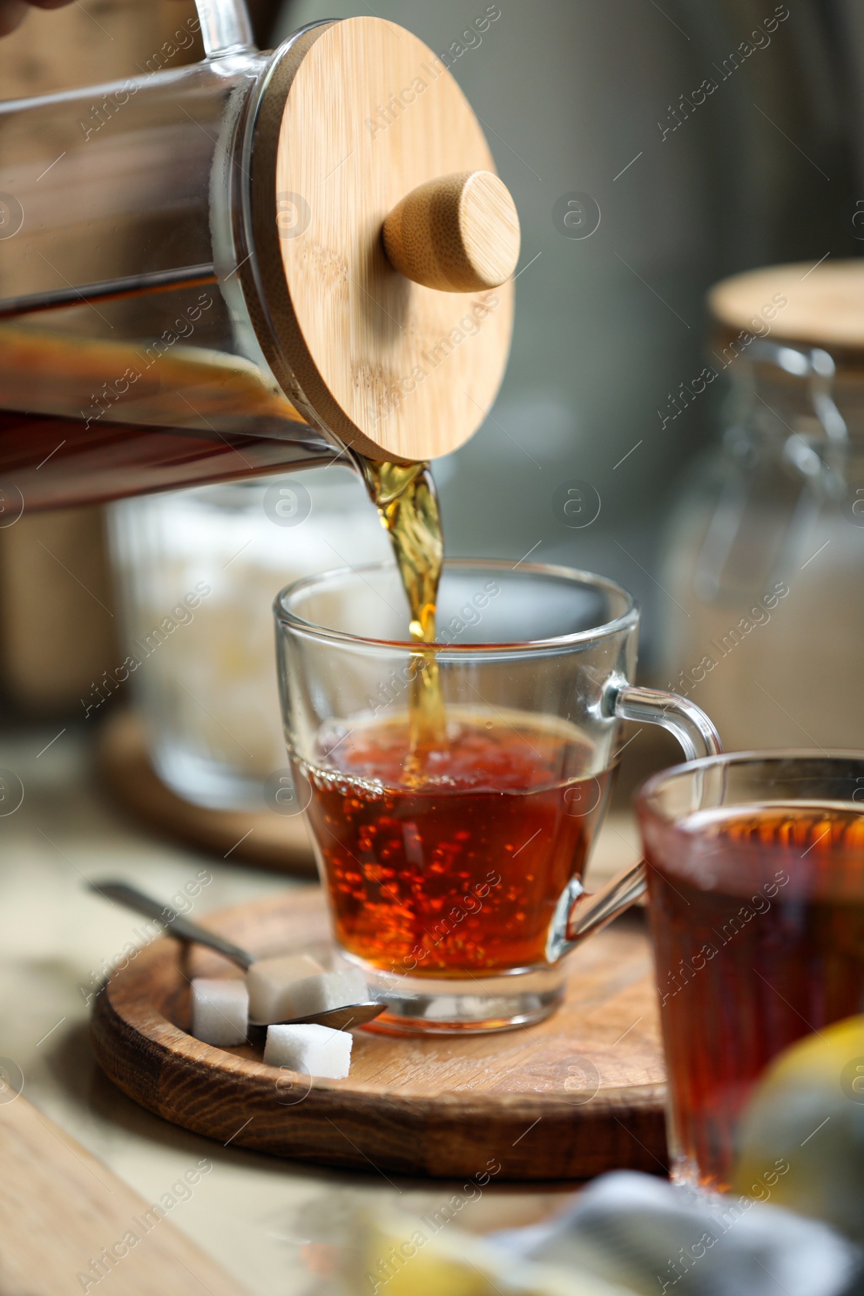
est. length of the bamboo teapot lid at (380, 244) (inches): 4
closer: the blurred glass jar at (225, 617) or the second glass cup of tea at (465, 775): second glass cup of tea
range to the metal spoon at (228, 953) (inches): 20
